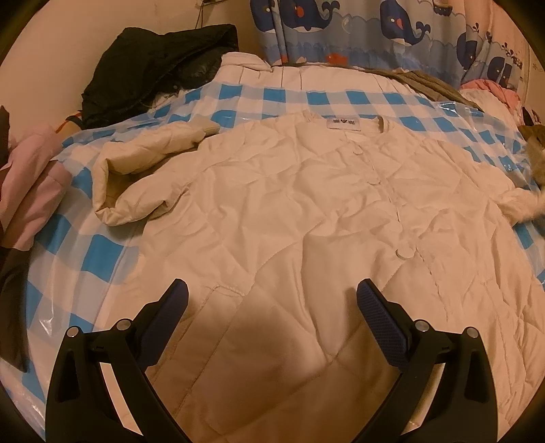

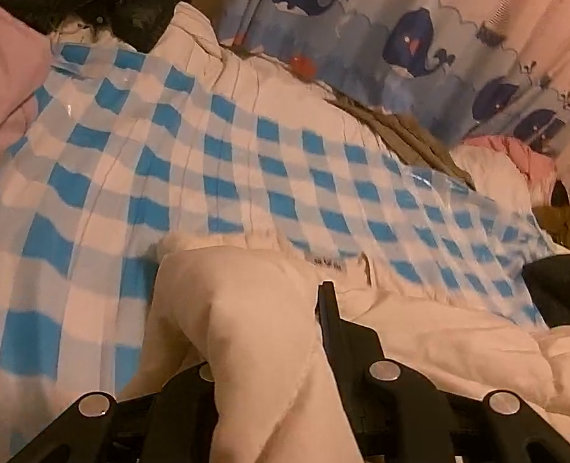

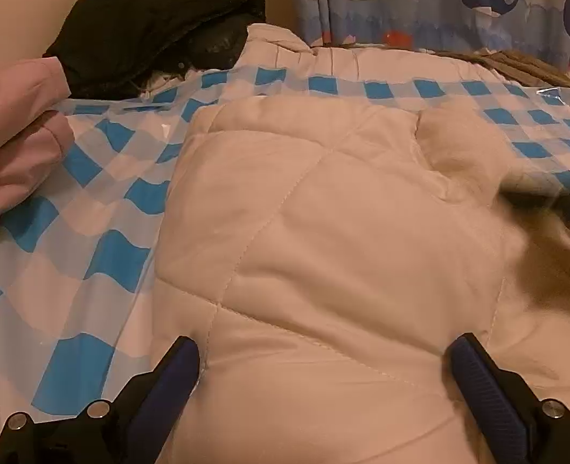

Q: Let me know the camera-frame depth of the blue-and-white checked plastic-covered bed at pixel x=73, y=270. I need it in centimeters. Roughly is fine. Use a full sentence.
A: Along the camera's viewing axis, the blue-and-white checked plastic-covered bed at pixel x=73, y=270 is 24 cm out.
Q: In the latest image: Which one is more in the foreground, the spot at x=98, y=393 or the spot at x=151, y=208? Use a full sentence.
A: Between the spot at x=98, y=393 and the spot at x=151, y=208, the one more in the foreground is the spot at x=98, y=393.
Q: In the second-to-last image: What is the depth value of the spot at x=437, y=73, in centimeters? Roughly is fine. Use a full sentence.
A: The spot at x=437, y=73 is at a depth of 115 cm.
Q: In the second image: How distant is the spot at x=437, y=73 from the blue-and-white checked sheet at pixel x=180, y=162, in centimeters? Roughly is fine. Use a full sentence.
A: The blue-and-white checked sheet at pixel x=180, y=162 and the spot at x=437, y=73 sit about 96 cm from each other.
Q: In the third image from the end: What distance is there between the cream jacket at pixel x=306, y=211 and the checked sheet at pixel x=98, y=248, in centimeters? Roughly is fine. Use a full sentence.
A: The estimated distance from the checked sheet at pixel x=98, y=248 to the cream jacket at pixel x=306, y=211 is 26 cm.
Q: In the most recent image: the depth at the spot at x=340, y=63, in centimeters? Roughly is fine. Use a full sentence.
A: Measured from the camera, the spot at x=340, y=63 is 64 cm away.
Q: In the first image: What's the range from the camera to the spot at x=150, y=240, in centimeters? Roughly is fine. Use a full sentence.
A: The z-distance from the camera to the spot at x=150, y=240 is 19 cm.
